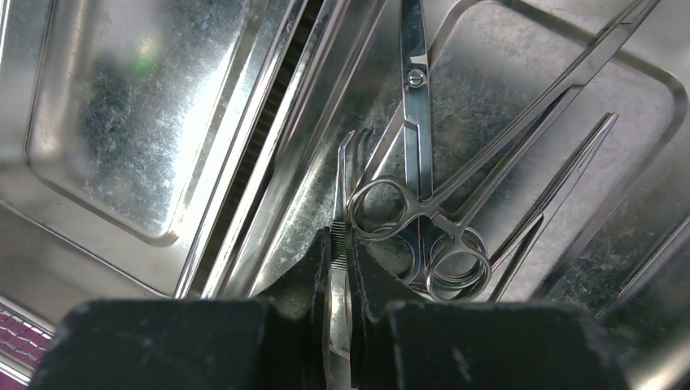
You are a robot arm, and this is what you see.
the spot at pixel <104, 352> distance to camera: 0.031 m.
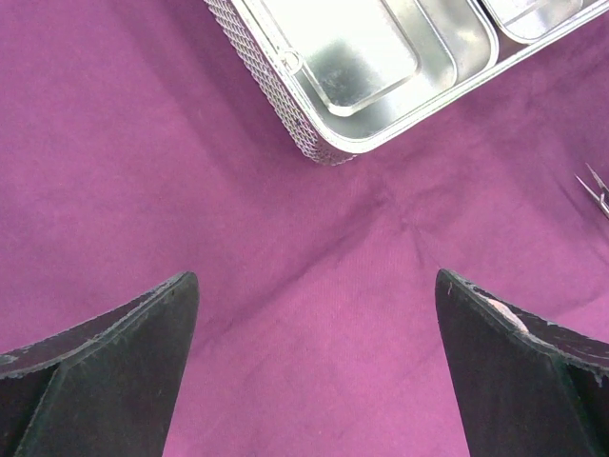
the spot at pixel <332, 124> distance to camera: 0.311 m.
